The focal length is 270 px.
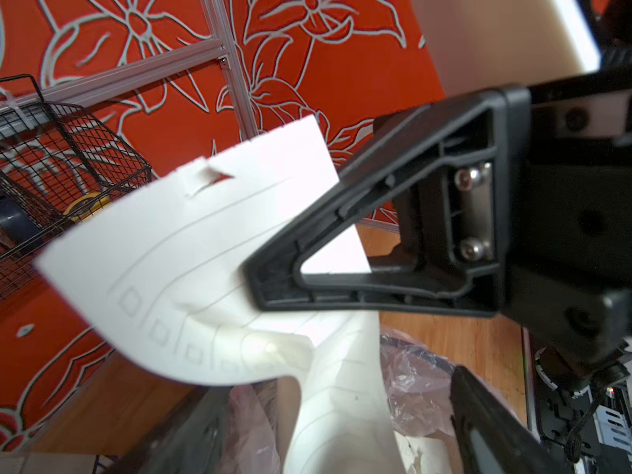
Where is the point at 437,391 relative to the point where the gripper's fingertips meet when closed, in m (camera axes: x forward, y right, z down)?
(0.102, 0.084, 0.062)

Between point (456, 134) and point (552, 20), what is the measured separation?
0.117ft

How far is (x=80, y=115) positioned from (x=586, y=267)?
617 millimetres

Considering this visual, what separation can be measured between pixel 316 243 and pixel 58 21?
22.76 inches

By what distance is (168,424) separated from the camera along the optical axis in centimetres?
7.3

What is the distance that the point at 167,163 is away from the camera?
1.980 feet

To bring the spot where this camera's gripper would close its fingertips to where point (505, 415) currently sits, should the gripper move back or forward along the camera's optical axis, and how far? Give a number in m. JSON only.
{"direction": "back", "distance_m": 0.028}

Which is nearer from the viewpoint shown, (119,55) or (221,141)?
(119,55)

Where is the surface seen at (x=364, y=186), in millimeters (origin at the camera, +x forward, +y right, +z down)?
(71, 14, -13)

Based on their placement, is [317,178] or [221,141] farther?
[221,141]

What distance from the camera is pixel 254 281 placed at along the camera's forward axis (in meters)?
0.073

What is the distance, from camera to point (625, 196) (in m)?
0.053

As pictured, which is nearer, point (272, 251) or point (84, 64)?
point (272, 251)

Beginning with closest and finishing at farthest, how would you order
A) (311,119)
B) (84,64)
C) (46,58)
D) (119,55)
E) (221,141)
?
(311,119), (46,58), (84,64), (119,55), (221,141)

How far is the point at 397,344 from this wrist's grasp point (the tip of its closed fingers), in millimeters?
135

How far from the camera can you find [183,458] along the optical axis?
75 mm

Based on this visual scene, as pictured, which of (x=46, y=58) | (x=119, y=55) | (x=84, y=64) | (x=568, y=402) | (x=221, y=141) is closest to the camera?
(x=568, y=402)

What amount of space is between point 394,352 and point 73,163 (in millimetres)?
550

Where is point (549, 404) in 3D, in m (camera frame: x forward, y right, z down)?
(0.379, 0.355, 0.239)

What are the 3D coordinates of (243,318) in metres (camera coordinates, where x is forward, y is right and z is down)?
(0.079, -0.020, 0.022)

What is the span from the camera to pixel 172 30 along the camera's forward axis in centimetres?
54.5

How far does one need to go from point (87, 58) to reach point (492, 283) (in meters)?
0.619

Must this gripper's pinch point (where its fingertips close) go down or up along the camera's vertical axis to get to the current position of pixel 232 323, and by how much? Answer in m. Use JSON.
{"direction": "up", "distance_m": 0.025}

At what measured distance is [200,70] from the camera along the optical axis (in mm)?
620

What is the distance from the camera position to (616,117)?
55 mm

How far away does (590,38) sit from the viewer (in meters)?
0.060

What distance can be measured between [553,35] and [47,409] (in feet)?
2.495
